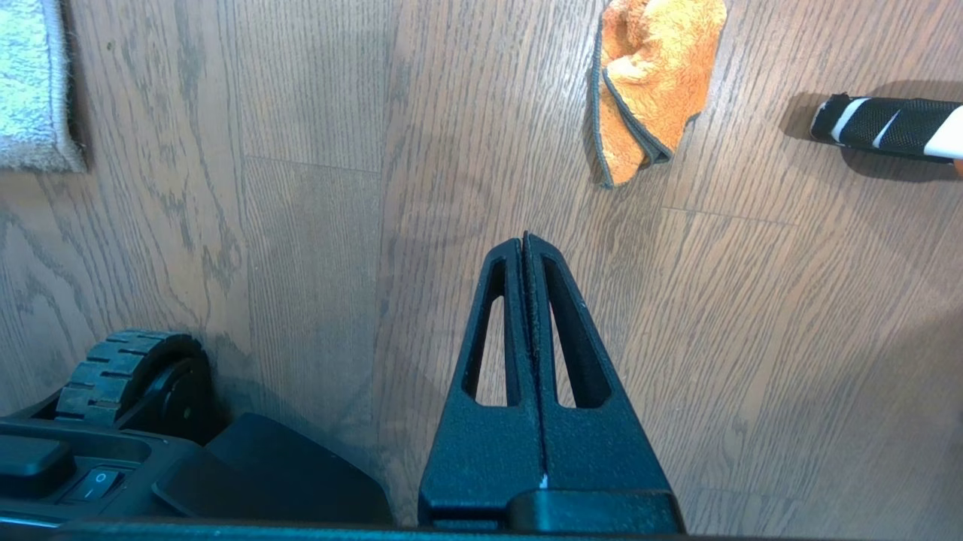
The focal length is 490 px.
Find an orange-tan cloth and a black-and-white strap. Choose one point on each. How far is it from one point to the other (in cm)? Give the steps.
Orange-tan cloth: pixel (657, 42), depth ≈ 32.7 cm
Black-and-white strap: pixel (900, 126), depth ≈ 30.7 cm
Gap across the image ≈ 16.3 cm
Depth gap = 32.7 − 30.7 = 2.0 cm
Straight-line distance = √(gap across the image² + depth gap²) = √(16.3² + 2.0²) = 16.4 cm
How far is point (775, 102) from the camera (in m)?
0.40
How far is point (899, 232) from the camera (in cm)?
42.5
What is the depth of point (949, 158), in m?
0.30
